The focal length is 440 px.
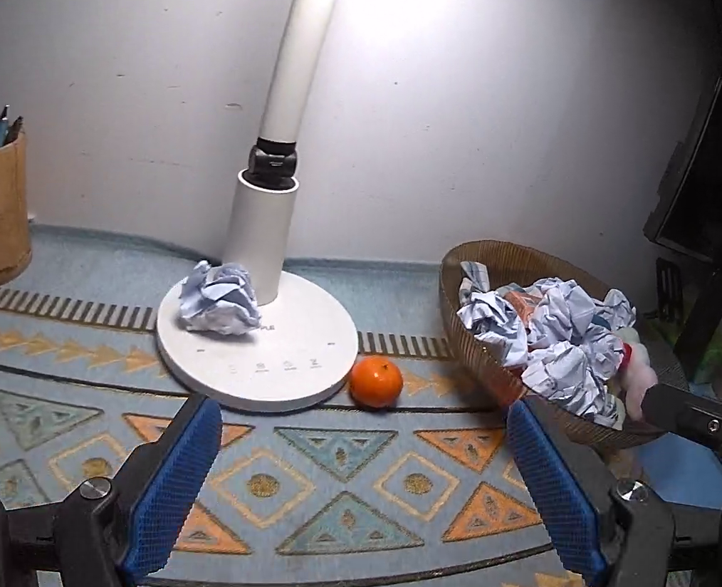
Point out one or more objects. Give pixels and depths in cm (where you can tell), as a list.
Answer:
- orange (377, 381): 29.9 cm
- woven basket (458, 299)
- crumpled paper ball (218, 300): 28.2 cm

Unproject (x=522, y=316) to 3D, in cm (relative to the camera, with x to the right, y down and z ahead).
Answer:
(13.6, 2.0, 35.0)

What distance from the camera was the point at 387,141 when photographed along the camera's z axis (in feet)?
1.219

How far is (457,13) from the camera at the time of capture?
0.312m

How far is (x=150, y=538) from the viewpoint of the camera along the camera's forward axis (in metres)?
0.066

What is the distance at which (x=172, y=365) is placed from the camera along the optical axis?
0.275 m

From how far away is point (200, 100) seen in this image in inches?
12.57

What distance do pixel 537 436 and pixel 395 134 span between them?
0.326 m

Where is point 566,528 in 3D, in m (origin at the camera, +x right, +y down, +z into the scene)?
(0.041, 0.048, 0.072)

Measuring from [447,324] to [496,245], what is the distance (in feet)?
0.538

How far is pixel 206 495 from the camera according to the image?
21.8 cm

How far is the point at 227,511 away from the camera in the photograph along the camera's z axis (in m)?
0.214

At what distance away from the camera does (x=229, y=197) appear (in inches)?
14.72

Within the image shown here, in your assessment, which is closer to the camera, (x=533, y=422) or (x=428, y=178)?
(x=533, y=422)

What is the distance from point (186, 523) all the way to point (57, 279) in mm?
246

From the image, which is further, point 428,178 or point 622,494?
point 428,178

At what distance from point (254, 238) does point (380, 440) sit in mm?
169

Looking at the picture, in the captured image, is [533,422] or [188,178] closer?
[533,422]
